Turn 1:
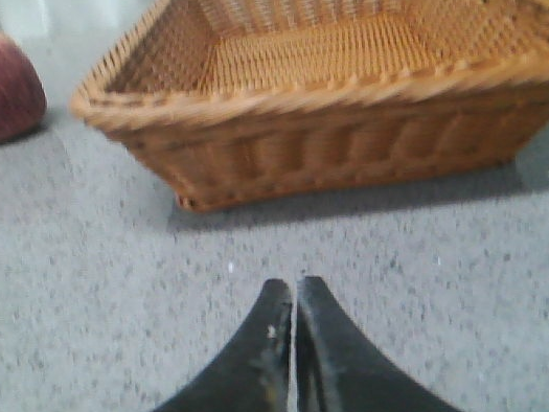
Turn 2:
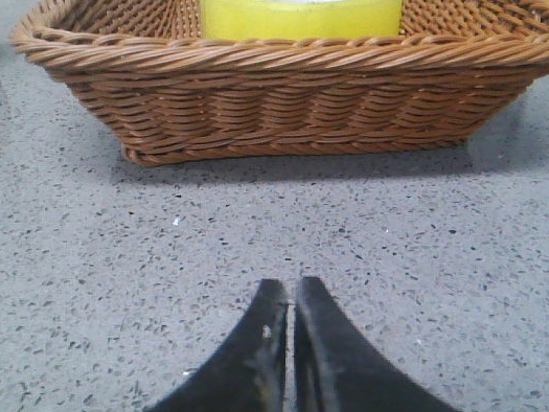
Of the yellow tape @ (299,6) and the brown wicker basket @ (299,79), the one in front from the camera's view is the brown wicker basket.
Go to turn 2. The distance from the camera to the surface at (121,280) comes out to 0.190 meters.
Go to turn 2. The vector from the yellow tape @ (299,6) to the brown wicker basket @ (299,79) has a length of 0.054 meters.
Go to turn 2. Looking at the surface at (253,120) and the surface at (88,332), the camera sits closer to the surface at (88,332).
